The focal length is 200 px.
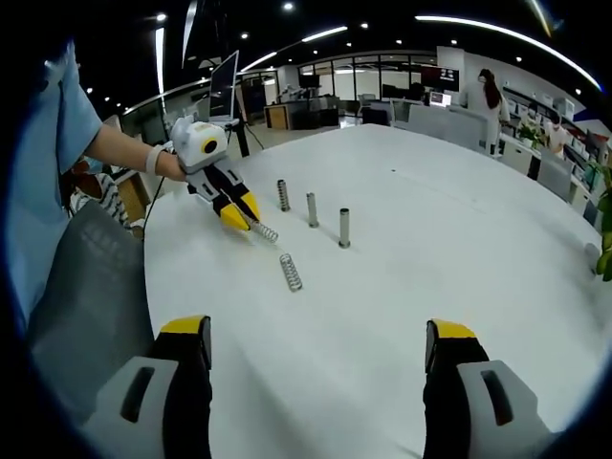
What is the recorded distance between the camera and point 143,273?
0.894 ft

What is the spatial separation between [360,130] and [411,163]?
489 millimetres

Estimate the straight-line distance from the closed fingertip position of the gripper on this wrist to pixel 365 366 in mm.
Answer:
81

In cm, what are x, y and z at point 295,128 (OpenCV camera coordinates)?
(-44.5, -252.3, 442.2)

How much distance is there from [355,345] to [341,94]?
634.6 cm

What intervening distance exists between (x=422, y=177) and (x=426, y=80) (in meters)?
3.154

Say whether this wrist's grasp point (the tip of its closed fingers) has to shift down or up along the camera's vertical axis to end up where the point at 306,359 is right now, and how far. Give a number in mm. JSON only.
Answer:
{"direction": "down", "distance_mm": 58}

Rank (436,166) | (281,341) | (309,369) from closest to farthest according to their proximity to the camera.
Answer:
(309,369), (281,341), (436,166)

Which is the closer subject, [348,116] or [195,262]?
[195,262]

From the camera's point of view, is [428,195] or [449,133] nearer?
[428,195]

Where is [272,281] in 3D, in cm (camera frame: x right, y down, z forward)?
(-5.3, 6.0, 24.4)

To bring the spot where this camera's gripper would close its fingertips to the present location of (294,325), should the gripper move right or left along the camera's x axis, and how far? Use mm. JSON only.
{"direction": "left", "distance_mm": 25}

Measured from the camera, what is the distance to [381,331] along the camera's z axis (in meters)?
0.181

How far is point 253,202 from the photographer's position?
29.3 cm

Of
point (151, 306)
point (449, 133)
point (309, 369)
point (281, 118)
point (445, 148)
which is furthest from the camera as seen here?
point (281, 118)

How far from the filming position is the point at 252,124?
509.9 centimetres

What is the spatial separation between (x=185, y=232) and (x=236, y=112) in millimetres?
430

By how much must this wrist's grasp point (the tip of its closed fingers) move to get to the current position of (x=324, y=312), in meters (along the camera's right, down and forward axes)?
(0.007, 0.023, 0.081)

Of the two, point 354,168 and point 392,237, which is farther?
point 354,168

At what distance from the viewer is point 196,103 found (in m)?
4.242

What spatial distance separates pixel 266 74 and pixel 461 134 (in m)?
6.338

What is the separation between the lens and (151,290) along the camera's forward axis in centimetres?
23.6

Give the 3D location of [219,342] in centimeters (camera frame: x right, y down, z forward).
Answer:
(-10.3, 11.9, 18.0)

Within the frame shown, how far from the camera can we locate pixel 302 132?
4116 mm

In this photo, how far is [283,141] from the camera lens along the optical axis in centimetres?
369.4

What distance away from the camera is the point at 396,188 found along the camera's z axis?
40.1 cm
